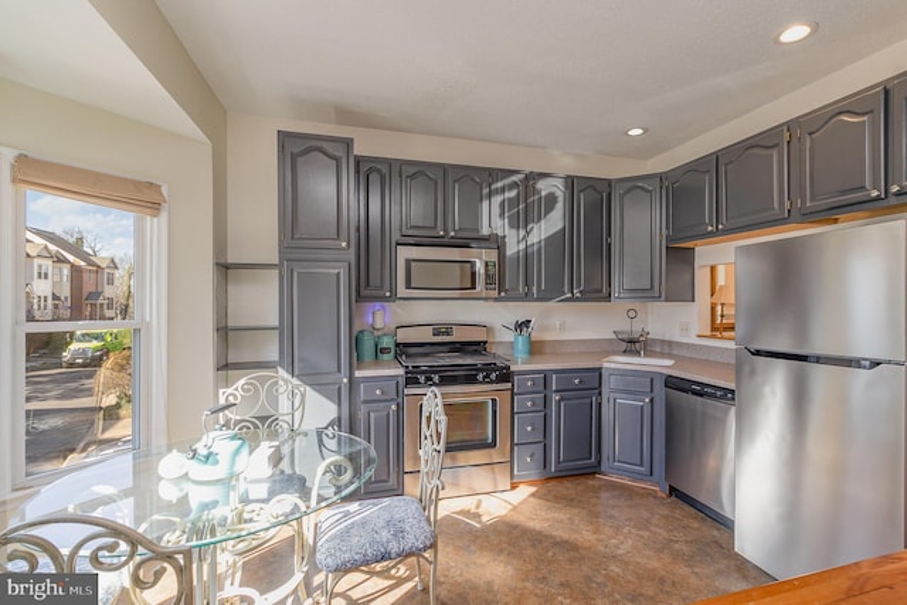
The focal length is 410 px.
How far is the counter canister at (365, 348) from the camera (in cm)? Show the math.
Edges: (365, 329), (366, 362)
Actual span ≈ 24.9 cm
Span in pixels = √((366 - 365)² + (362 - 329)²) = 33 px
Distance = focal length · actual span / span in pixels = 410 · 24.9 / 33 = 309.4 cm
